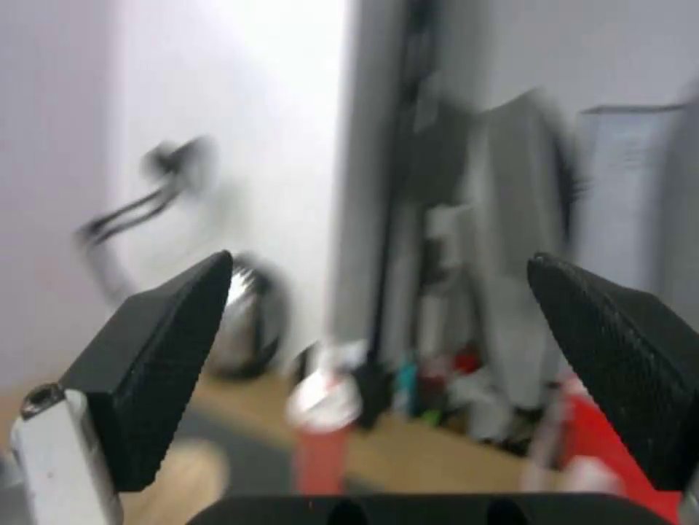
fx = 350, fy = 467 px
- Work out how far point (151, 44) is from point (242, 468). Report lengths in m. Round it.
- 1.02 meters
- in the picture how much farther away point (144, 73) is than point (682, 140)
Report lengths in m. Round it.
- 0.32 meters
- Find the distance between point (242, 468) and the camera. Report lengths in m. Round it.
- 0.64 meters
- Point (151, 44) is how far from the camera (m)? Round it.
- 1.10 meters
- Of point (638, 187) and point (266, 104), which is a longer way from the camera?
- point (638, 187)
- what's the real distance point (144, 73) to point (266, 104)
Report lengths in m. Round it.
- 0.48 meters
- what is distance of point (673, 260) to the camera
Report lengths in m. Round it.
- 0.83 meters
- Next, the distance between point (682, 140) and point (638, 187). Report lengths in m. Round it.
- 1.77 meters
